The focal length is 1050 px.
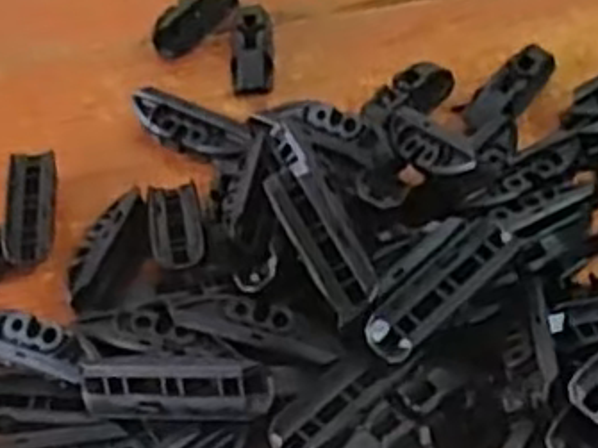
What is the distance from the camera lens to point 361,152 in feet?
1.570

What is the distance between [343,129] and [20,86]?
0.624 ft

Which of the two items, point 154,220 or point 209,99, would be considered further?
point 209,99

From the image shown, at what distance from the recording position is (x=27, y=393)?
394mm

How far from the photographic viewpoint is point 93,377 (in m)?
0.382

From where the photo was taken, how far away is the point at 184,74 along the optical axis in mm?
562

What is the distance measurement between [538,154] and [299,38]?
172 mm

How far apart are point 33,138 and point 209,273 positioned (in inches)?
5.98

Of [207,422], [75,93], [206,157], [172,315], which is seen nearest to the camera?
[207,422]

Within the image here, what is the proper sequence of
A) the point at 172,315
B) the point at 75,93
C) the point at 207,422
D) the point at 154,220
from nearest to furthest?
the point at 207,422
the point at 172,315
the point at 154,220
the point at 75,93

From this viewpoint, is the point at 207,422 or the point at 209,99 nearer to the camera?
the point at 207,422

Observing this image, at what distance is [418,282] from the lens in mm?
403

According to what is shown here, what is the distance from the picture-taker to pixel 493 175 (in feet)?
1.516

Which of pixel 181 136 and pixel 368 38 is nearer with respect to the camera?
pixel 181 136

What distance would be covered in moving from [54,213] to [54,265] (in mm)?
26

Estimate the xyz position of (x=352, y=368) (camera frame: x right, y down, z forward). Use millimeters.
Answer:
(20, 55, 396)

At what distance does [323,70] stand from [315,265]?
18.7cm

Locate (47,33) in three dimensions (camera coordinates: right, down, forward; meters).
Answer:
(-0.145, -0.110, 0.602)

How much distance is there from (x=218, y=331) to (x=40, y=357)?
6.9 cm

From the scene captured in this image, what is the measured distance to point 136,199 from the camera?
1.532 ft

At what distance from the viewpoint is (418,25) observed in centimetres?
58.1

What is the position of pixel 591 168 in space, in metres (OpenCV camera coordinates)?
(0.136, -0.026, 0.490)

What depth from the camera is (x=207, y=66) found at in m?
0.565
